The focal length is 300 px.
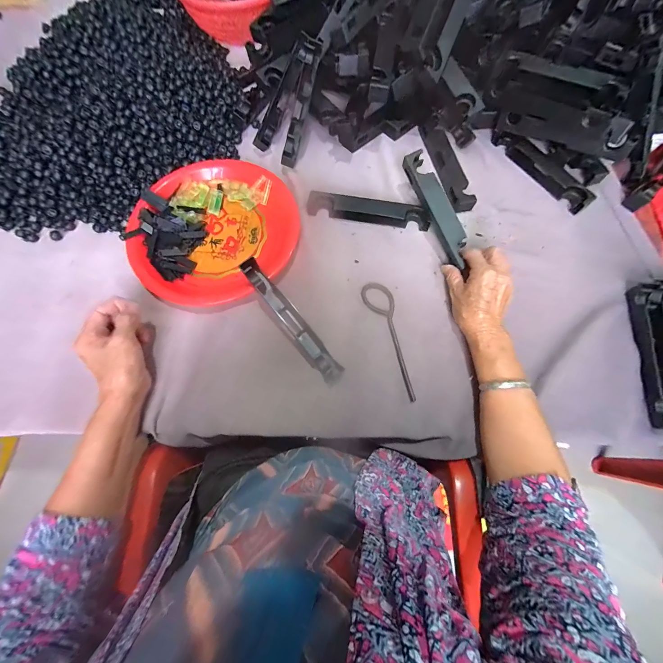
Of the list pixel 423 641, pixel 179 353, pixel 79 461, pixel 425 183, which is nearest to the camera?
pixel 423 641

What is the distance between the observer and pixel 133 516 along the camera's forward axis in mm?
378

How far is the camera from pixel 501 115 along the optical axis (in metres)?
0.520

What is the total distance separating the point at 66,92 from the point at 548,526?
3.350 feet

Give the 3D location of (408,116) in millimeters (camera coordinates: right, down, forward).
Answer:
(139, -389, 536)

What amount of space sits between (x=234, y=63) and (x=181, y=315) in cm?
58.0

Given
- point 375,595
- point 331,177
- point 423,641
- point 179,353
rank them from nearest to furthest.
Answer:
1. point 423,641
2. point 375,595
3. point 179,353
4. point 331,177

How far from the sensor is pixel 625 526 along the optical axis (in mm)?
908

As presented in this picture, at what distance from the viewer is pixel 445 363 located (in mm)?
407

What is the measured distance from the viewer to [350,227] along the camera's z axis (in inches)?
19.26

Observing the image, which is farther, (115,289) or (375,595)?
(115,289)

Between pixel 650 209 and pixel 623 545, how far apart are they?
103.7cm

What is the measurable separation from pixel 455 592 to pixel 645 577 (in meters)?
1.031

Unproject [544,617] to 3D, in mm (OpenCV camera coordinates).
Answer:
(149, 200, 206)

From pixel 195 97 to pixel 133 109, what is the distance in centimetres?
10.8

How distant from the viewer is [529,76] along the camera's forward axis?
49.7 centimetres

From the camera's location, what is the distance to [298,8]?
521 millimetres

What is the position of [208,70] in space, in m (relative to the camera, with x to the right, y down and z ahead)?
(-0.237, -0.505, 0.572)

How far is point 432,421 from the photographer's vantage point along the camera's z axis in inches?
15.27

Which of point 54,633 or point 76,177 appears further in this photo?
point 76,177

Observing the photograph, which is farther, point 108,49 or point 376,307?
point 108,49

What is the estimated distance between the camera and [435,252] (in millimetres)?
467

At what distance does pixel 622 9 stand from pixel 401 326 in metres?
0.539
